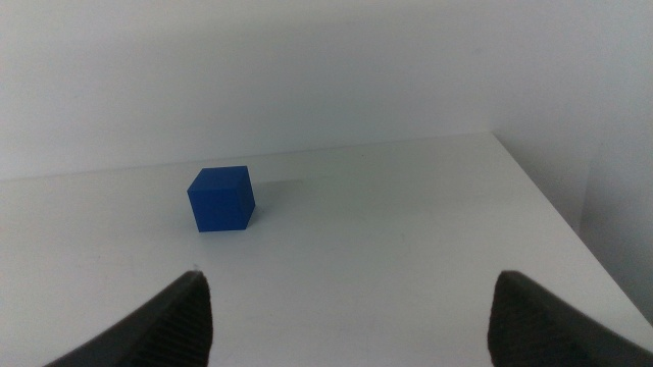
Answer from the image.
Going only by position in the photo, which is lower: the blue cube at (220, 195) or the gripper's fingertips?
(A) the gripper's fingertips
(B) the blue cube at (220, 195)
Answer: (A)
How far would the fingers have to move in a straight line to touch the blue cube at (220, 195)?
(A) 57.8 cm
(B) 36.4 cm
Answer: (B)
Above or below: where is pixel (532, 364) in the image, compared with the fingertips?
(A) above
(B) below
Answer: (B)
